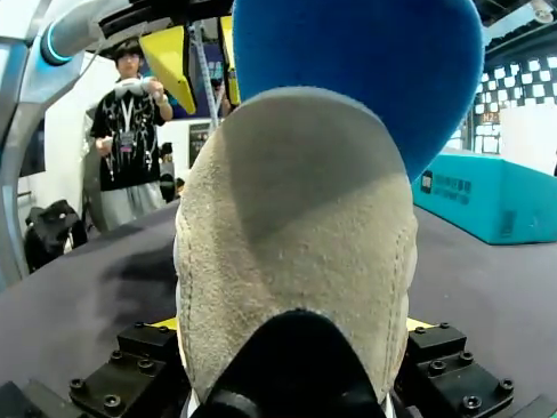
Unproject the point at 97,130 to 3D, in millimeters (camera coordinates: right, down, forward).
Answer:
(-1088, -486, 1084)

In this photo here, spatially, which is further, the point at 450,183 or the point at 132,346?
the point at 450,183

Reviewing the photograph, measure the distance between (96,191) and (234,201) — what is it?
2.925 metres

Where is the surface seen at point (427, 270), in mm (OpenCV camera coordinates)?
(161, 64, 218)

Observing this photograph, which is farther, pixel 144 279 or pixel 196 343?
pixel 144 279

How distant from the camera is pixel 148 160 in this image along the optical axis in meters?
1.336

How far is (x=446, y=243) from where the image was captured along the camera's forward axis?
291 mm

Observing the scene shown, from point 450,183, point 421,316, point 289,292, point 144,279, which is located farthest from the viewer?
point 450,183

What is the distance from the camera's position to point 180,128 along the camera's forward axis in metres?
4.350

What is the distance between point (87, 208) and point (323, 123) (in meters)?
3.206

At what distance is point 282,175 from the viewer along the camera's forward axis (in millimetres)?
60

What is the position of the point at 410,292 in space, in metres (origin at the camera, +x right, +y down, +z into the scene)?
(0.116, 0.073, 0.180)

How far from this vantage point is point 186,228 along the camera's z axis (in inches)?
2.57

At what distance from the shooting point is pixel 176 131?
163.75 inches

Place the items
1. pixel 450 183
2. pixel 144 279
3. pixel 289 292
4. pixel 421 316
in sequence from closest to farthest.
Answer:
1. pixel 289 292
2. pixel 421 316
3. pixel 144 279
4. pixel 450 183

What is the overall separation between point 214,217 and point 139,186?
151.9 cm

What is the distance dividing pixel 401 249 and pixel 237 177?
0.049 metres

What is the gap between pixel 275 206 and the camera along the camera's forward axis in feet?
0.193

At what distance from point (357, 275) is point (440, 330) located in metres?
0.054

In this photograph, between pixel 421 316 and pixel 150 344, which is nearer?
pixel 150 344

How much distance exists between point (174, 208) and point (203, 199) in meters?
0.493

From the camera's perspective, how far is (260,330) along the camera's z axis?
5.4 centimetres

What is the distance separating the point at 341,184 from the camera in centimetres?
5.9
